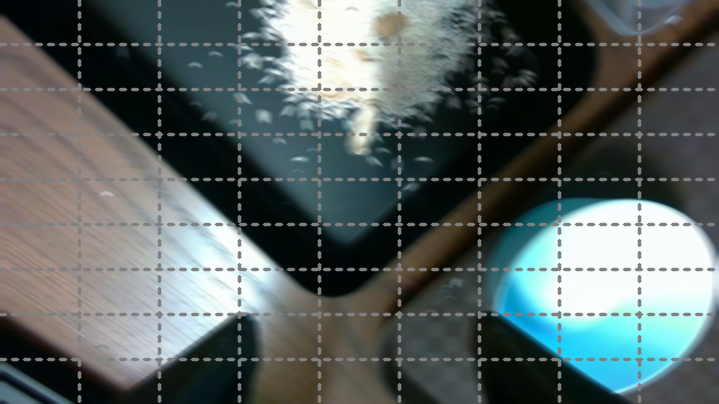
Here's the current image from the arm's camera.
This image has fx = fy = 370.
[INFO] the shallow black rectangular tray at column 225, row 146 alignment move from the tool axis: 0.08 m left, then 0.01 m up
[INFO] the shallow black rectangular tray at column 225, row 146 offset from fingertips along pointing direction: 0.13 m
